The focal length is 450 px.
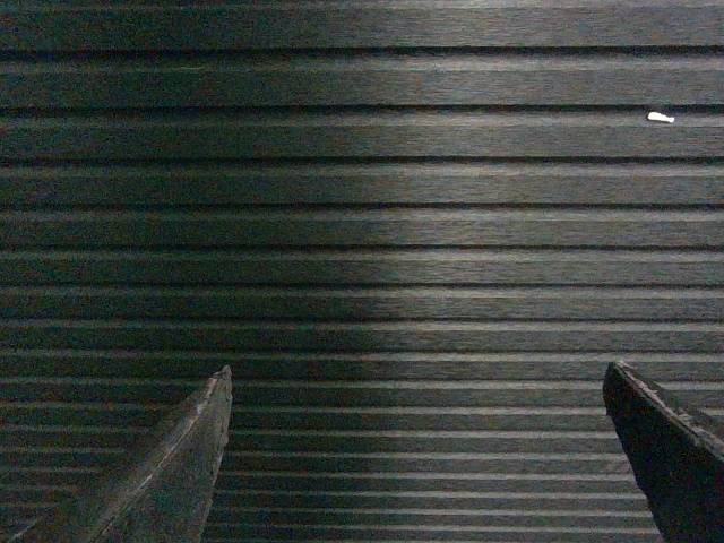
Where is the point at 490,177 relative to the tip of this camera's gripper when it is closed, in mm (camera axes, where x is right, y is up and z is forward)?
(52, 76, 131)

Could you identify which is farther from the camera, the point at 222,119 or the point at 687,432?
the point at 222,119

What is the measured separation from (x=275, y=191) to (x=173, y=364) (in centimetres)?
14.1

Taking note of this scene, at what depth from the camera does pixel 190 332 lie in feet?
0.927

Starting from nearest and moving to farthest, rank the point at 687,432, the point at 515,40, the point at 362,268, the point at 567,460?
1. the point at 687,432
2. the point at 515,40
3. the point at 362,268
4. the point at 567,460

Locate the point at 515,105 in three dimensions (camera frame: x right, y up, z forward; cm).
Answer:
(7.0, 8.4, 21.9)

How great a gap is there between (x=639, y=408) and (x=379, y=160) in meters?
0.175

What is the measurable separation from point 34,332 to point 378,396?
22.7 cm

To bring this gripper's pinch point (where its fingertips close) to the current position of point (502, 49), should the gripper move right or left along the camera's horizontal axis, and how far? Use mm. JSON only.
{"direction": "right", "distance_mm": 51}

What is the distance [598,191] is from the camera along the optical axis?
9.23 inches

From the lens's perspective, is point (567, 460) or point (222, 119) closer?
point (222, 119)

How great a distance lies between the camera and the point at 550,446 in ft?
1.083

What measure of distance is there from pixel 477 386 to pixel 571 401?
65mm

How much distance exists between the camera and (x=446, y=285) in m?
0.269

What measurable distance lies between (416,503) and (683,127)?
0.316 meters

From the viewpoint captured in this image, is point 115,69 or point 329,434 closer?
point 115,69

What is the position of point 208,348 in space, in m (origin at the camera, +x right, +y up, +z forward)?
(-0.104, -0.044, 0.289)

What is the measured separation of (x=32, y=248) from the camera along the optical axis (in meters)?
0.260

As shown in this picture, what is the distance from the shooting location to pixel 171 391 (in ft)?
1.008

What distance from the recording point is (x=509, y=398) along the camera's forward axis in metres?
0.311

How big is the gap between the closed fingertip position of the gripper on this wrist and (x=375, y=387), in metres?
0.210

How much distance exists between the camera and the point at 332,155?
0.738ft

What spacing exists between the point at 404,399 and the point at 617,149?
0.199 m

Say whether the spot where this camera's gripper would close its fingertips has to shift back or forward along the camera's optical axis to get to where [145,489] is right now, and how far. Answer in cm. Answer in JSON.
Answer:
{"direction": "back", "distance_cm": 3.3}

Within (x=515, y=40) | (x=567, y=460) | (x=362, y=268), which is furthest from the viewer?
(x=567, y=460)

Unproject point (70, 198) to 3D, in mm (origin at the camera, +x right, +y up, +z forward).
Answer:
(-162, 44, 242)

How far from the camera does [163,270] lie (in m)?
0.263
